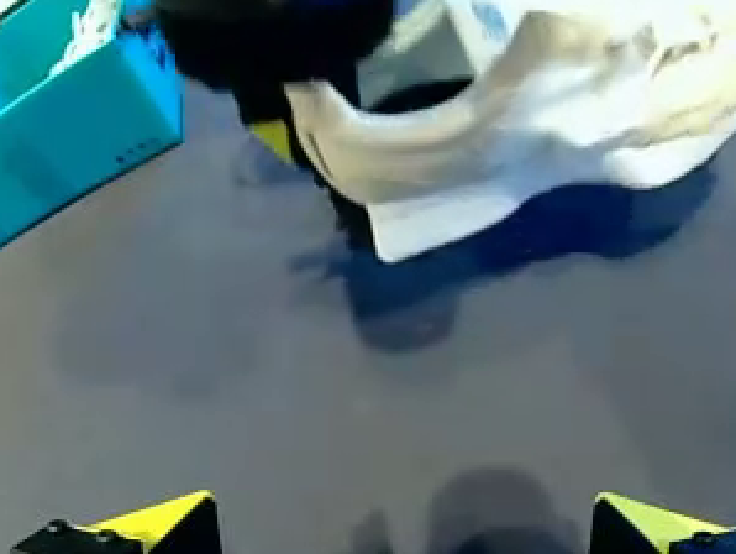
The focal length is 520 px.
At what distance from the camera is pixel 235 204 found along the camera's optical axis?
430 mm

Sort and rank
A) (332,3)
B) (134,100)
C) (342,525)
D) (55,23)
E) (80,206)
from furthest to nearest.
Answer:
(55,23) → (80,206) → (134,100) → (342,525) → (332,3)

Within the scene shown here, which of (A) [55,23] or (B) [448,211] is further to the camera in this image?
(A) [55,23]

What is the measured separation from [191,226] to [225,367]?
0.142m

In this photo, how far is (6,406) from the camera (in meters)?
0.387

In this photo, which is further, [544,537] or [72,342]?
[72,342]

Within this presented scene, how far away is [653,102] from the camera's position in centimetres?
21.8

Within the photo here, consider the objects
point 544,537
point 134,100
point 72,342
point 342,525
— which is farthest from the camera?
point 134,100

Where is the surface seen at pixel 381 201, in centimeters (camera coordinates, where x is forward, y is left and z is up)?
(26.4, -0.7, 3.8)

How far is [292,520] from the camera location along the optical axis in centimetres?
28.8

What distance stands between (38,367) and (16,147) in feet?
0.700

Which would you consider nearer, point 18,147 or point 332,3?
point 332,3

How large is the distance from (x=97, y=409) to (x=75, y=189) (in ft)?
0.833

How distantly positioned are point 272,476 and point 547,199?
0.876 feet

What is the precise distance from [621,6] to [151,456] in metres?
0.398

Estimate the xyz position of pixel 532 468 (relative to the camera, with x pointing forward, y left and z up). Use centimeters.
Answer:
(27.1, -9.2, -10.8)

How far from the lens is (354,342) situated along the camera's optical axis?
13.32 inches

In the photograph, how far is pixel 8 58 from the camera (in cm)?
62.8

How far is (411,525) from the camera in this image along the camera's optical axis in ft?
0.890

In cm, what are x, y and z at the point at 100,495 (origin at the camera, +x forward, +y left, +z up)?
(32.3, 20.0, -15.6)

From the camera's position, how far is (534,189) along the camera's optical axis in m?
0.264

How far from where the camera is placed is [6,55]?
0.624 m

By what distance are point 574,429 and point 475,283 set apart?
11.5 centimetres
